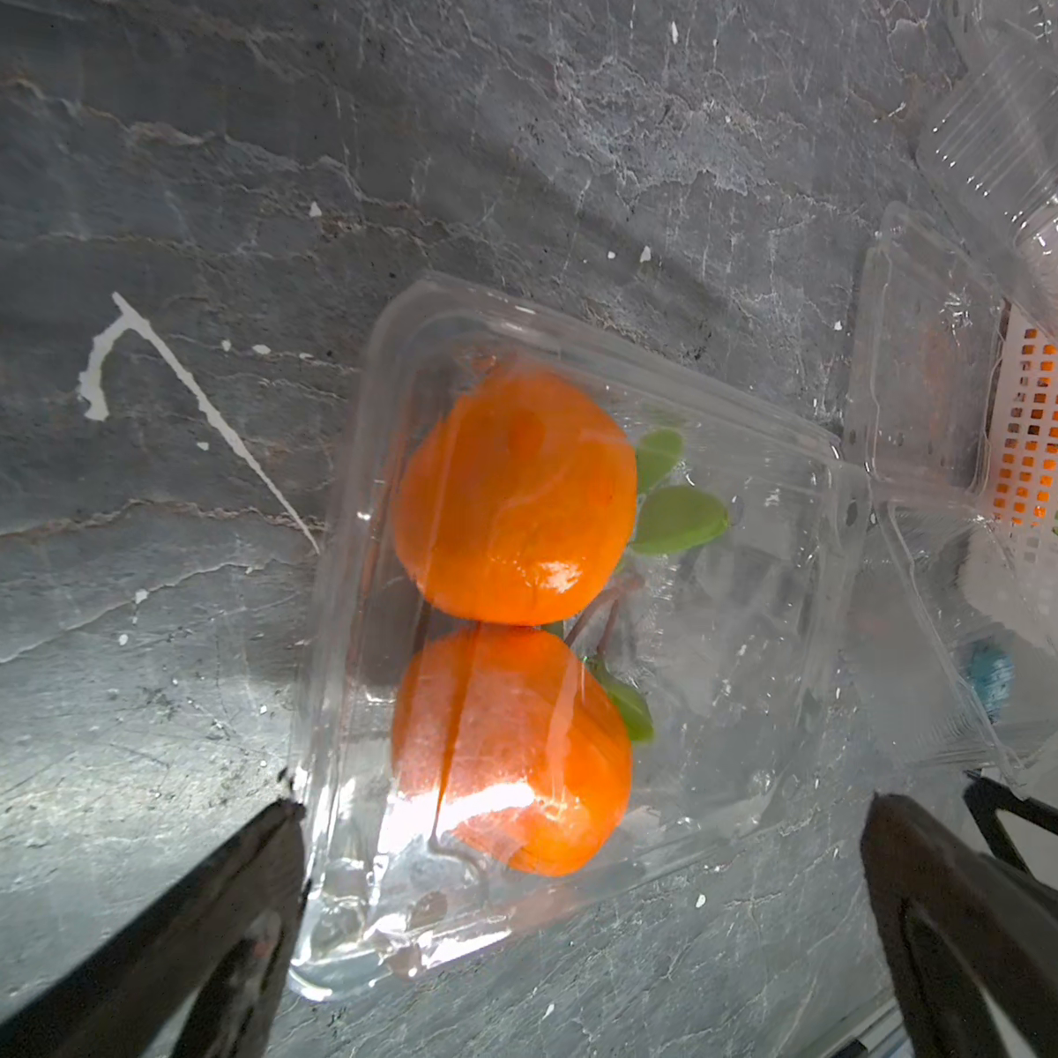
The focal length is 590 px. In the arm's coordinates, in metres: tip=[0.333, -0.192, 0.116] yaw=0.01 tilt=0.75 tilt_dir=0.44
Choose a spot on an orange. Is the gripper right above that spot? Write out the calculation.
Orange: pixel (513, 755)
Going straight down, the gripper lands at: (363, 641)
Gap right in the image ≈ 0.011 m
Gap up in the image ≈ -0.010 m
Image right, in the arm's axes = (cos(yaw), sin(yaw)) = (cos(0.01), sin(0.01)) = (1.000, 0.010)
Image up, in the arm's axes = (-sin(yaw), cos(yaw)) = (-0.010, 1.000)
Move = gap right · image right + gap up · image up = 0.011 · (1.000, 0.010) + (-0.010) · (-0.010, 1.000) = (0.011, -0.010) m
New position = tip + move = (0.333, -0.192) + (0.011, -0.010) = (0.344, -0.202) m
Length of the move = √(0.011² + (-0.010)²) = 0.015 m
Lined up (within 0.02 m)? 0.015 < 0.02, so yes
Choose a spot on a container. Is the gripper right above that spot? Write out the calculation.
Container: pixel (712, 622)
Going straight down, the gripper lands at: (363, 641)
Gap right in the image ≈ 0.160 m
Gap up in the image ≈ -0.034 m (as if seen from straight overhead; perspective puts the point's pixel above the landing spot)
Image right, in the arm's axes = (cos(yaw), sin(yaw)) = (cos(0.01), sin(0.01)) = (1.000, 0.010)
Image up, in the arm's axes = (-sin(yaw), cos(yaw)) = (-0.010, 1.000)
Move = gap right · image right + gap up · image up = 0.160 · (1.000, 0.010) + (-0.034) · (-0.010, 1.000) = (0.160, -0.032) m
New position = tip + move = (0.333, -0.192) + (0.160, -0.032) = (0.493, -0.224) m
Length of the move = √(0.160² + (-0.032)²) = 0.163 m
Lined up (within 0.02 m)? 0.163 ≥ 0.02, so no
